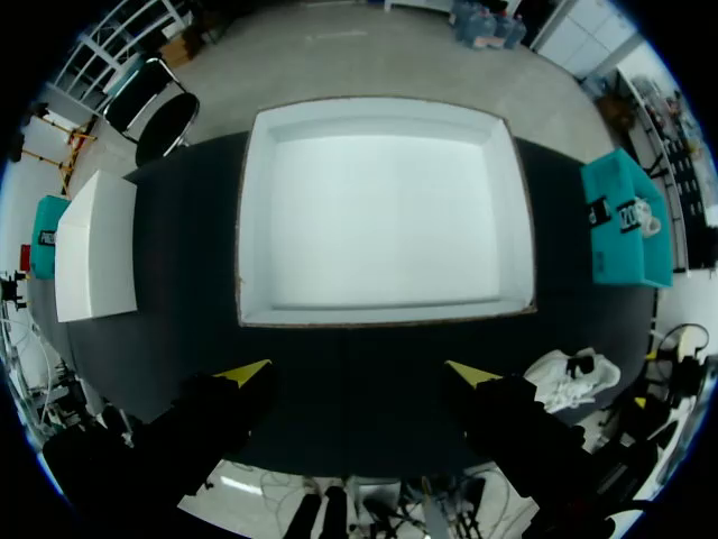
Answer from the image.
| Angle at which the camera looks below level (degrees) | 88 |
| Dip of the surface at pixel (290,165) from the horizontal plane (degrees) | 0 |
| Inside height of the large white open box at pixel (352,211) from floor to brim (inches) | 3.7 |
